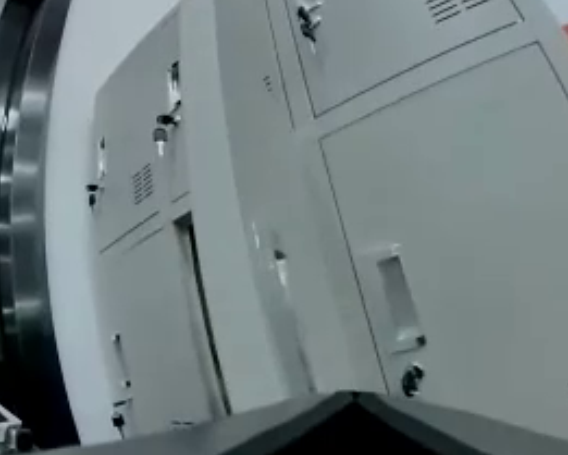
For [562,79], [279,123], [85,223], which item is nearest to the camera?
[562,79]

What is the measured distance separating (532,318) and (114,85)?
94.3cm

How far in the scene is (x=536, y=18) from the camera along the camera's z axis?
0.784 feet

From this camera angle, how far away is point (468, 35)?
0.285 meters

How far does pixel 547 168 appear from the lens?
9.04 inches

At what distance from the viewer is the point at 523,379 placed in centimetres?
22.5

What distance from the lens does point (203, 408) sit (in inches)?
18.81

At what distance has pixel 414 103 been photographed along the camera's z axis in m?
0.317

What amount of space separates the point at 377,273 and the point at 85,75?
38.70 inches

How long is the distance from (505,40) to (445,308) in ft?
0.932

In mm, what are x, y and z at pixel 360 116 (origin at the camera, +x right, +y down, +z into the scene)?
(83, -127, 356)

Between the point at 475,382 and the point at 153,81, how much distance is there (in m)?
0.743

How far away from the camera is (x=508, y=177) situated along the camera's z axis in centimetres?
25.2

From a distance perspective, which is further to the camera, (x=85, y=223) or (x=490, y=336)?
(x=85, y=223)

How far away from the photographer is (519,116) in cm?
24.9

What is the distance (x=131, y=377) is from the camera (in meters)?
0.614

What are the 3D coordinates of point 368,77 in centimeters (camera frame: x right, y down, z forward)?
(9.2, -17.6, 35.4)

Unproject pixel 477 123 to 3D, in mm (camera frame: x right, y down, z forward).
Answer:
(183, -105, 274)

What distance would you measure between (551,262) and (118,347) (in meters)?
0.745

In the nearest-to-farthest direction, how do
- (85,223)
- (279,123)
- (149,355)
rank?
(279,123) → (149,355) → (85,223)

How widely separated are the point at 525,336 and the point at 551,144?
17.9 centimetres

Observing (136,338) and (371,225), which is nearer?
(371,225)

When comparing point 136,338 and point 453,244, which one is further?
point 136,338
